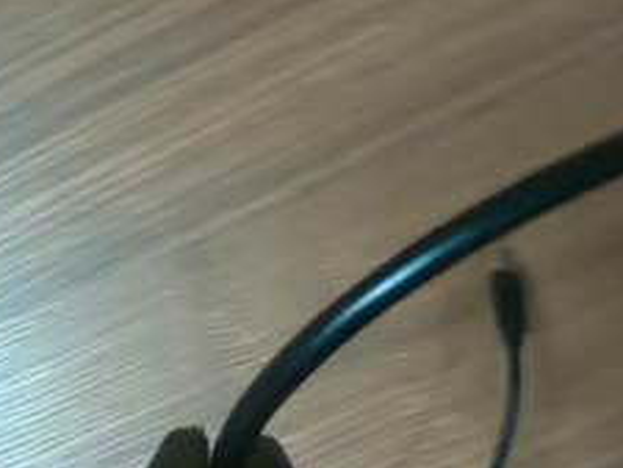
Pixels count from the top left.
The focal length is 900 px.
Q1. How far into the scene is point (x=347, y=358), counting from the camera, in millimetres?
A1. Close to 261 millimetres.

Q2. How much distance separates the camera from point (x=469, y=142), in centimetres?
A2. The camera is 26.1 centimetres from point (x=469, y=142).

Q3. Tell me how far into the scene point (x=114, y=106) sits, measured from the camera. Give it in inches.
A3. 10.2 inches from the camera.

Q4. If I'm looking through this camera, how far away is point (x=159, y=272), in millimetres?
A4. I'd estimate 261 millimetres.

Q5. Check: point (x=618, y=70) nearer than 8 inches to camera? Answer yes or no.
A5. No.

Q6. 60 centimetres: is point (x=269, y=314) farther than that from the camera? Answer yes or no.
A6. No.

